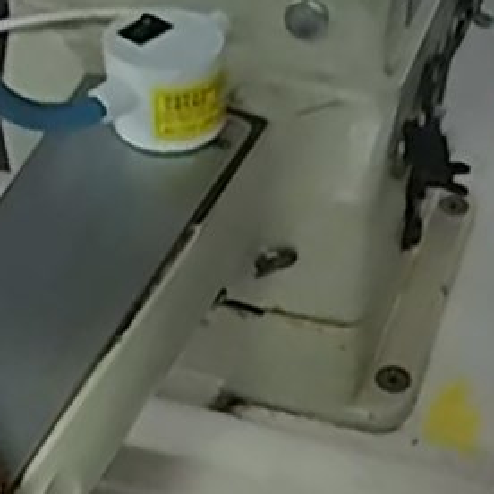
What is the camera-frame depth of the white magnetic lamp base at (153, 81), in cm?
34.4
